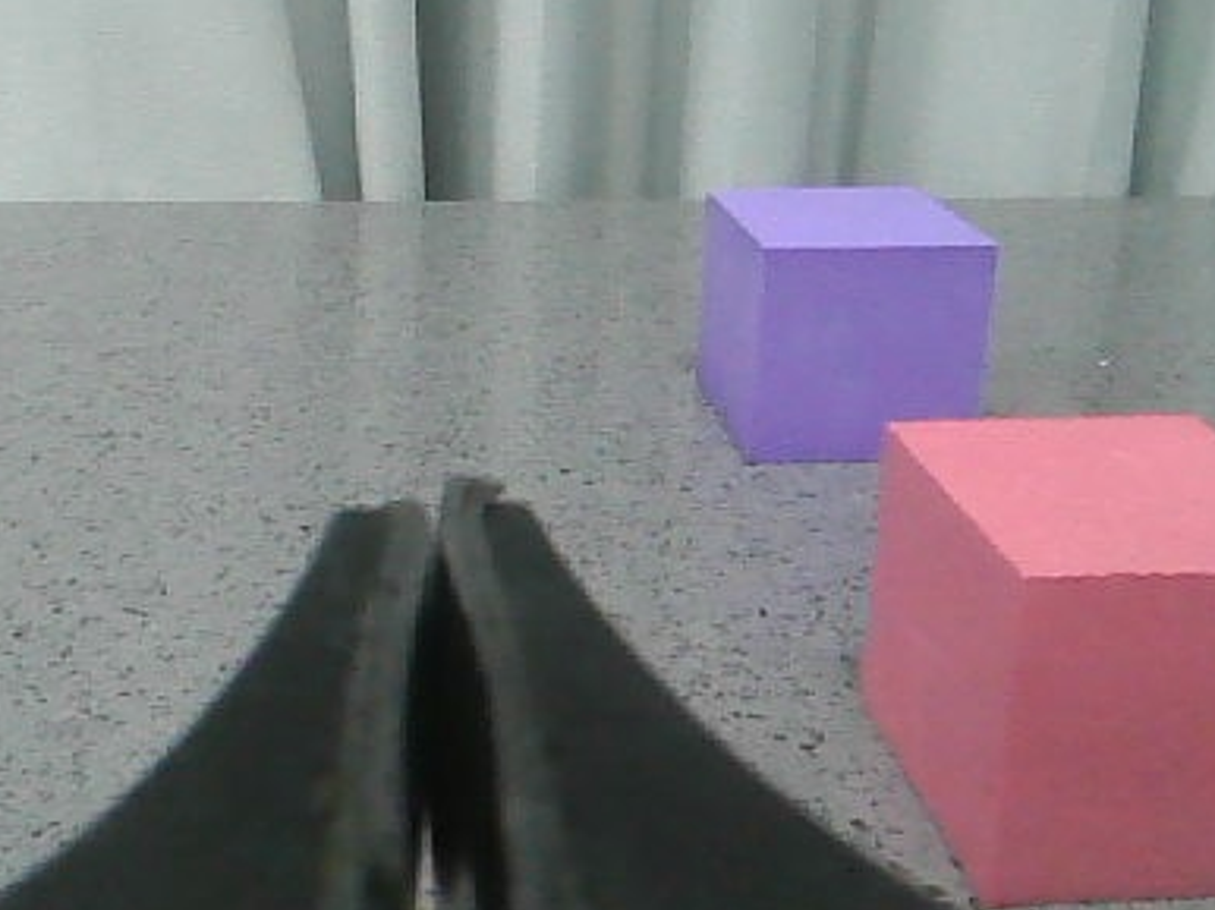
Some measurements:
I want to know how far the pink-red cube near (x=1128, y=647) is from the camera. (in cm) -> 24 centimetres
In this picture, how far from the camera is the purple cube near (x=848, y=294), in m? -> 0.39 metres
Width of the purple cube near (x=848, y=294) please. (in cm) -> 8 centimetres
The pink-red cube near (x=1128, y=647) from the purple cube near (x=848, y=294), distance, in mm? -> 166 millimetres
